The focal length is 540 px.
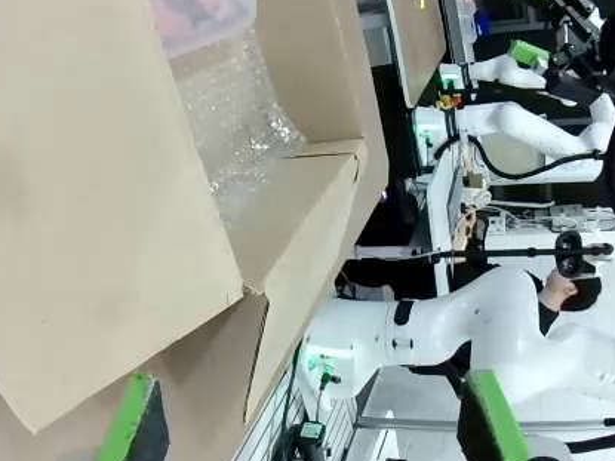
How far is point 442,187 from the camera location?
2187mm

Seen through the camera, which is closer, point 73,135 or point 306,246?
point 73,135

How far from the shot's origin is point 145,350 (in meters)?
0.235

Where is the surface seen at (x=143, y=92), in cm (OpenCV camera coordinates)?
(-6.9, -5.8, 21.3)

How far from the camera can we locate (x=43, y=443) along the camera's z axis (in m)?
0.254

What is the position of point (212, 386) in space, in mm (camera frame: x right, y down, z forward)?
(-75, 124, 413)

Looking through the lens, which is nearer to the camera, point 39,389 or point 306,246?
point 39,389

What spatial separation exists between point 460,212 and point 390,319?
1.776m

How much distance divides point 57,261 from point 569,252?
185.6 cm

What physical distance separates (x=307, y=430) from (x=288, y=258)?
0.593 meters

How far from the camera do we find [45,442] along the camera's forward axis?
0.255 metres

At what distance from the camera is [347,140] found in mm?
491

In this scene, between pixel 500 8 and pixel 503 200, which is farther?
pixel 503 200

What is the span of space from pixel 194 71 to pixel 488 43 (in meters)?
4.558

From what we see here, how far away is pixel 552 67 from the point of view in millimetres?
486

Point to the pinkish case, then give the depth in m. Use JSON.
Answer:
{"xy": [199, 0], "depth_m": 0.384}

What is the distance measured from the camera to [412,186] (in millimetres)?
2076

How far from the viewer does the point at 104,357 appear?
0.221 meters
